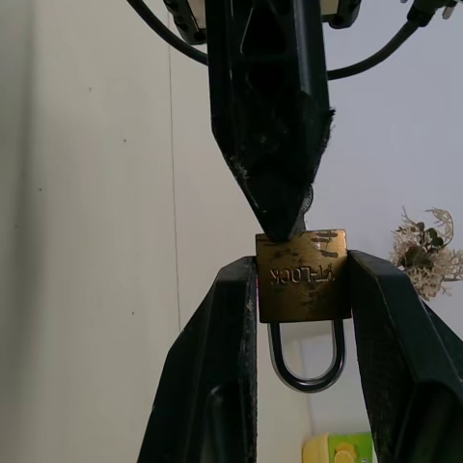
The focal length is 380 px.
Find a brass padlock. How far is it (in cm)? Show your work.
Location: (303, 276)
Edge pixels: (300, 233), (305, 321)
Apparent span = √((305 − 300)² + (321 − 233)²) = 88 px
Actual span ≈ 2.3 cm
Distance = focal length × actual span / apparent span = 380 × 2.3 / 88 = 9.9 cm
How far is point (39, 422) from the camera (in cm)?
17.2
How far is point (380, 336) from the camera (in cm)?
7.2
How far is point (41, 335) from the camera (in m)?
0.184
